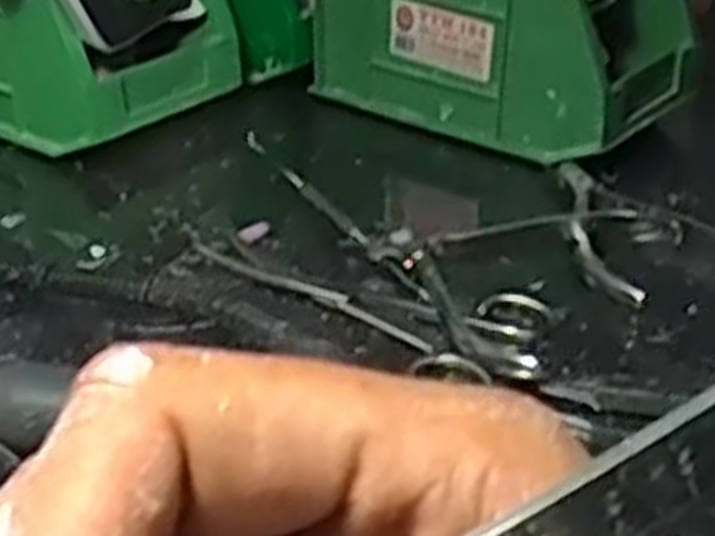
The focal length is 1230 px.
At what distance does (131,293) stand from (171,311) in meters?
0.019

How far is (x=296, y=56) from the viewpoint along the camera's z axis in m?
0.634

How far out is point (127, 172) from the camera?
1.847 ft

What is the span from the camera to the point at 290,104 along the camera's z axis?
65.5cm

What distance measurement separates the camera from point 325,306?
0.459m

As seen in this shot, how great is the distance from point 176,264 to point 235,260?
0.023 metres

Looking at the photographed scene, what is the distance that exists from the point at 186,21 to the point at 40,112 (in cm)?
8.4

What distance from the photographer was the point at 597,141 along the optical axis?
1.826 feet

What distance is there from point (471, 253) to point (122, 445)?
1.271 ft

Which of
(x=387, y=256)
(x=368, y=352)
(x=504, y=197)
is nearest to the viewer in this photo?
(x=368, y=352)

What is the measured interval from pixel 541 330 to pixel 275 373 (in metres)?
0.313

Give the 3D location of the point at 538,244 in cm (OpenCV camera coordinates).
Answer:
(7.2, -0.9, 49.3)

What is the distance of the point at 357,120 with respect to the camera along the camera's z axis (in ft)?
2.106

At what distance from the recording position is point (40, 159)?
57.3 cm

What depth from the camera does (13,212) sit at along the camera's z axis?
0.525 m

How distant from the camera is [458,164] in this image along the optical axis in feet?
2.014

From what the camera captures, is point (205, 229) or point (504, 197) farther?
point (504, 197)

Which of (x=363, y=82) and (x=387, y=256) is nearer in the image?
(x=387, y=256)

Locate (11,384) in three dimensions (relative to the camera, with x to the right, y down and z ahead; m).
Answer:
(-0.103, 0.035, 0.364)

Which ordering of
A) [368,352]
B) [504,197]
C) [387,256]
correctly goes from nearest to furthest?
[368,352] → [387,256] → [504,197]

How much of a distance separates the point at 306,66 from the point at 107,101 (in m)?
0.134

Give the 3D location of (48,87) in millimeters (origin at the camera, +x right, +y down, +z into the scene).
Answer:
(-140, -82, 559)

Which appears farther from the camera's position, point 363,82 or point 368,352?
point 363,82
